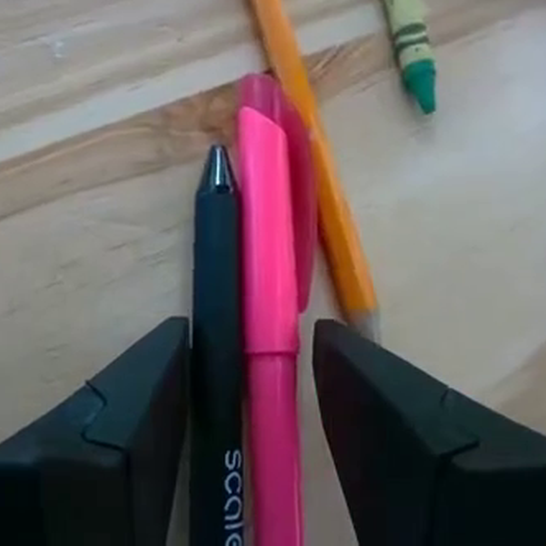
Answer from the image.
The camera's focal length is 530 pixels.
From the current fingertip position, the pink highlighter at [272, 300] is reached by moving 0.1 centimeters to the right, 1.6 centimeters up and 1.3 centimeters back.
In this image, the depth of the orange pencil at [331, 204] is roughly 10.3 centimeters.
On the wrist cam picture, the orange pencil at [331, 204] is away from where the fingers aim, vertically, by 2.9 centimeters up.
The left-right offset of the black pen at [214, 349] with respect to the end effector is 0.9 centimeters to the left.
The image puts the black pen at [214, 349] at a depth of 9.0 centimeters.
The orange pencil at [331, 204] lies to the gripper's right.
